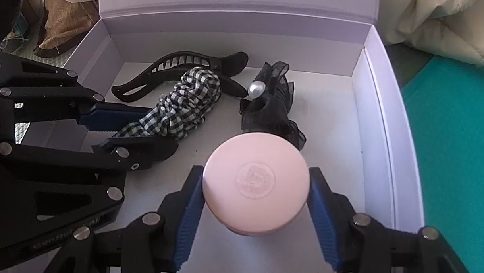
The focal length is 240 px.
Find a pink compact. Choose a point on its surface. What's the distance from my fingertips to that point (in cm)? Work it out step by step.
Where the fingertips would meet: at (256, 173), depth ≈ 12.9 cm
Pink compact: at (255, 177), depth ≈ 10.8 cm
Forward = object depth − fingertip depth = 10.8 − 12.9 = -2.1 cm
Right of the fingertips ≈ -0.1 cm
Down from the fingertips ≈ -0.4 cm
Distance = √(forward² + right² + down²) = √((-2.1)² + (-0.1)² + (-0.4)²) = 2.1 cm
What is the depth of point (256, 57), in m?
0.191
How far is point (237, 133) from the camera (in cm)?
16.6
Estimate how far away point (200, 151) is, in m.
0.159
